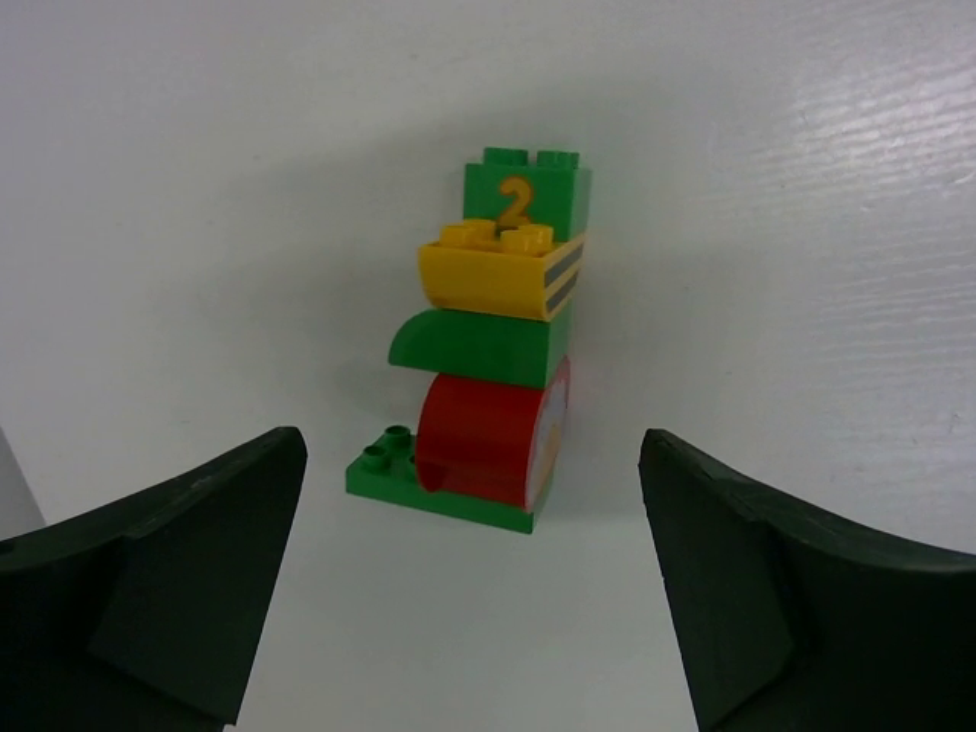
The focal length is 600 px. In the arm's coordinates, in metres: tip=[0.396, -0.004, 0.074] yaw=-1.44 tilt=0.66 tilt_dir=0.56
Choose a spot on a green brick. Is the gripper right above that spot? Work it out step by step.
Green brick: at (516, 351)
Going straight down, the gripper lands at: (485, 420)
Gap right in the picture ≈ 0.005 m
Gap up in the picture ≈ 0.017 m
Picture right, in the arm's axes = (cos(yaw), sin(yaw)) = (cos(-1.44), sin(-1.44)) = (0.130, -0.991)
Picture up, in the arm's axes = (-sin(yaw), cos(yaw)) = (0.991, 0.130)
Move = gap right × picture right + gap up × picture up = 0.005 × (0.130, -0.991) + 0.017 × (0.991, 0.130) = (0.017, -0.003) m
New position = tip + move = (0.396, -0.004) + (0.017, -0.003) = (0.413, -0.007) m
Distance to move = √(0.017² + (-0.003)²) = 0.017 m
Lined up (within 0.02 m)? 0.017 < 0.02, so yes
